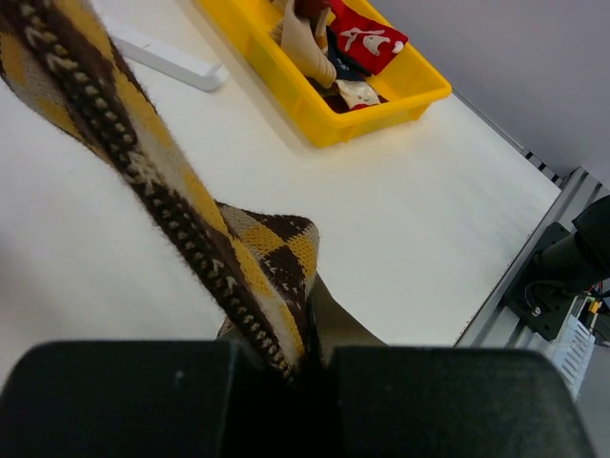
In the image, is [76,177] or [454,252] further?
[454,252]

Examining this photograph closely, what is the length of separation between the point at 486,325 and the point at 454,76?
0.536 metres

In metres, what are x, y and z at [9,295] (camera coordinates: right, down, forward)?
(-0.218, 0.047, 0.271)

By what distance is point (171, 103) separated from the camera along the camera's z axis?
424mm

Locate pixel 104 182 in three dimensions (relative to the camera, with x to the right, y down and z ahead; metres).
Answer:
(-0.187, -0.045, 0.345)

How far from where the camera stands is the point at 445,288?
16.28 inches

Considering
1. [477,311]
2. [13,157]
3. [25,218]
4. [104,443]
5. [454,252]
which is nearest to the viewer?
[104,443]

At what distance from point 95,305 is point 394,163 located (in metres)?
0.381

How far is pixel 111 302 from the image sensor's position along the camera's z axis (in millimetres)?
292

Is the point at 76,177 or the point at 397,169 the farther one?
the point at 397,169

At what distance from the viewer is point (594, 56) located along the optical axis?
59.2 cm

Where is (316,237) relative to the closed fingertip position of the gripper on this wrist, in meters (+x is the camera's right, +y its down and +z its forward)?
(0.007, -0.016, -0.022)

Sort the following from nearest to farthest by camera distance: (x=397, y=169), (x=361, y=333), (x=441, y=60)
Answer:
(x=361, y=333), (x=397, y=169), (x=441, y=60)

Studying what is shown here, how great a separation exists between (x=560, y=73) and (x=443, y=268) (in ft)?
1.509

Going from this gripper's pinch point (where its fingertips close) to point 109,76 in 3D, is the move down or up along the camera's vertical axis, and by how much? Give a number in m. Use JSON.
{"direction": "up", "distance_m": 0.037}

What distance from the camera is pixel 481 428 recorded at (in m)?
0.030

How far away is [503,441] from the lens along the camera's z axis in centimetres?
2.9

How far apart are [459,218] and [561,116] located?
1.179 ft

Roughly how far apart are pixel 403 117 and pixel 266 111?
8.06 inches

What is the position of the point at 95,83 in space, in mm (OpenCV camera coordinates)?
(-25, -17, 44)

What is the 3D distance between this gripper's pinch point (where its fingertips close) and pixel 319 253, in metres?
0.233

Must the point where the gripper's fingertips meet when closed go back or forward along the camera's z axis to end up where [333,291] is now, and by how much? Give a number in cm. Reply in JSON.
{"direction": "forward", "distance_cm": 21.5}

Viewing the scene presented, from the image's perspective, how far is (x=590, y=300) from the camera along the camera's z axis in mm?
482

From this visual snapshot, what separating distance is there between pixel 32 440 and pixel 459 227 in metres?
0.497

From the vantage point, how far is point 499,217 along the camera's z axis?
514 millimetres

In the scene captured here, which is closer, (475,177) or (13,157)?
(13,157)

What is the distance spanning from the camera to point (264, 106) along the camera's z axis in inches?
18.65
